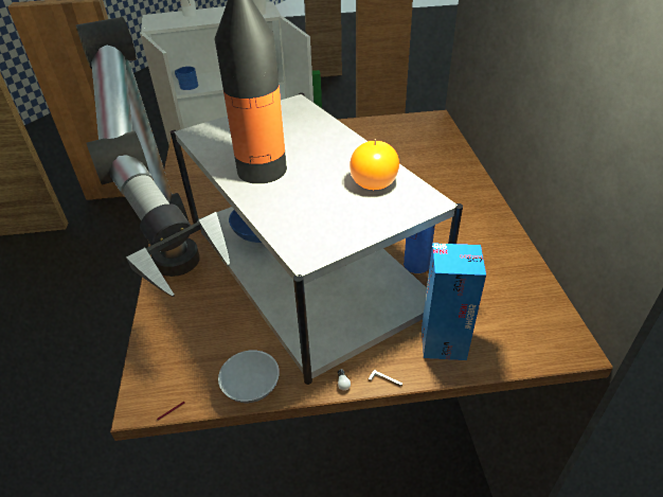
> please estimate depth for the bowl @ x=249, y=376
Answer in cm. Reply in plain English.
The depth is 88.6 cm.
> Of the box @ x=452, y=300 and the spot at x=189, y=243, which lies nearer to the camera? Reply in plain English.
That's the box @ x=452, y=300.
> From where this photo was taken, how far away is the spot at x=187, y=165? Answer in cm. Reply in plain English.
The depth is 140.6 cm.
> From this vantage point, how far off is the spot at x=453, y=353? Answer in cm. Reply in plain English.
Roughly 89.4 cm.
